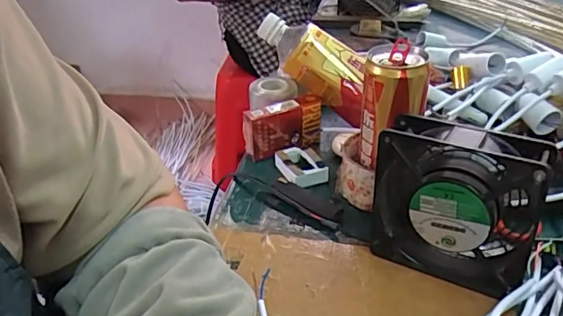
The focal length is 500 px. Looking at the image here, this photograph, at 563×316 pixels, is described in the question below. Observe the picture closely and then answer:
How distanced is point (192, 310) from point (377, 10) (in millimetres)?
763

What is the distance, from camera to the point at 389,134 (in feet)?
1.246

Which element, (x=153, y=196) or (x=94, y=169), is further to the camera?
(x=153, y=196)

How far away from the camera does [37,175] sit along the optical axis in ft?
0.903

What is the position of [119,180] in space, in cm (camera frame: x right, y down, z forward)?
(-10.3, 1.4, 32.1)

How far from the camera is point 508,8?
0.979 m

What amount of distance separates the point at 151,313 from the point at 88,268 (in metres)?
0.068

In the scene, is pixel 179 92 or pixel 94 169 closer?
pixel 94 169

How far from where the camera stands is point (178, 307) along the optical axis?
276 millimetres

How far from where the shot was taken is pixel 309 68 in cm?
56.2

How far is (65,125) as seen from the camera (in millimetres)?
292

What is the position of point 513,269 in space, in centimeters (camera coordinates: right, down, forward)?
(17.6, 8.4, 37.9)

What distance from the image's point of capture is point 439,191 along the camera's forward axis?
0.374 m

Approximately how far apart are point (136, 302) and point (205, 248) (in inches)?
2.28

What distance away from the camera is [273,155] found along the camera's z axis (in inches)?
22.17

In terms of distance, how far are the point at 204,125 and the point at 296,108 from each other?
167.2cm

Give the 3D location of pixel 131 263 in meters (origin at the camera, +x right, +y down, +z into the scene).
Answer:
(-0.090, 0.064, 0.302)

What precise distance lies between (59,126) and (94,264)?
8.9 cm

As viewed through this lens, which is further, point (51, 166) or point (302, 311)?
point (302, 311)

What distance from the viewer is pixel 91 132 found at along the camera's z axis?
31.0 centimetres

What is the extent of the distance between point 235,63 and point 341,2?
1.878 feet

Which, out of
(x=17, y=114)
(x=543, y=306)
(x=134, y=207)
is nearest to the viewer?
(x=17, y=114)

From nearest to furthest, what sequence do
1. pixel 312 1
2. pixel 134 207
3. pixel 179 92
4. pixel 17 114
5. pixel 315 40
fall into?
pixel 17 114
pixel 134 207
pixel 315 40
pixel 312 1
pixel 179 92
